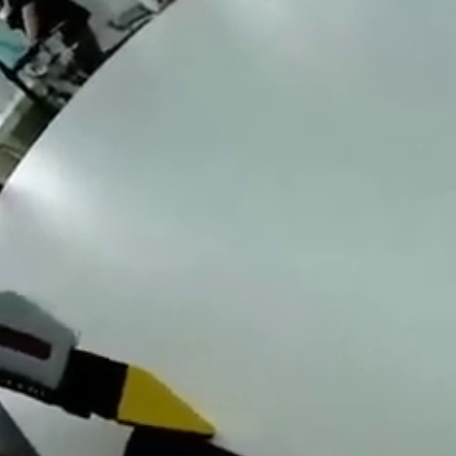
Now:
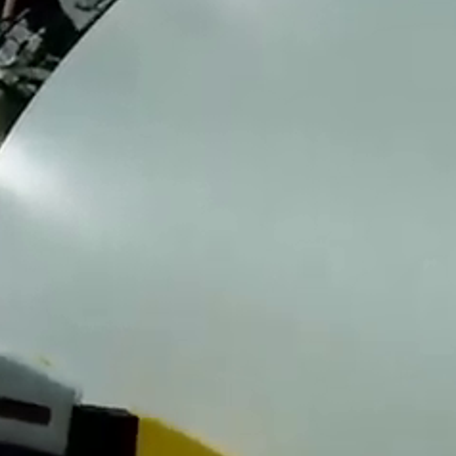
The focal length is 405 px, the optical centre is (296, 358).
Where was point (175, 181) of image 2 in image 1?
[186, 182]
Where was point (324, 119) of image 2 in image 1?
[321, 133]
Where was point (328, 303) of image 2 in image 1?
[305, 286]
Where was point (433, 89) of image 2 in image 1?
[419, 108]
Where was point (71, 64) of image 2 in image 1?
[101, 77]
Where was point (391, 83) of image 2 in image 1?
[383, 103]
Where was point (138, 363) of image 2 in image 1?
[136, 336]
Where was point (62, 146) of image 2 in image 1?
[88, 148]
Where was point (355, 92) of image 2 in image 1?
[350, 111]
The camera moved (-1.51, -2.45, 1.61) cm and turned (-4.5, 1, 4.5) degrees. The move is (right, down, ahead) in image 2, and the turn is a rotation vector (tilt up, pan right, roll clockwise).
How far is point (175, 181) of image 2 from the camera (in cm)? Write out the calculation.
Same point in image 1: (186, 182)
Lens distortion: too large to triangulate
Estimated depth ≈ 22.4 cm
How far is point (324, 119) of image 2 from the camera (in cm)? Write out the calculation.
Same point in image 1: (321, 133)
Lens distortion: too large to triangulate
Estimated depth ≈ 18.6 cm
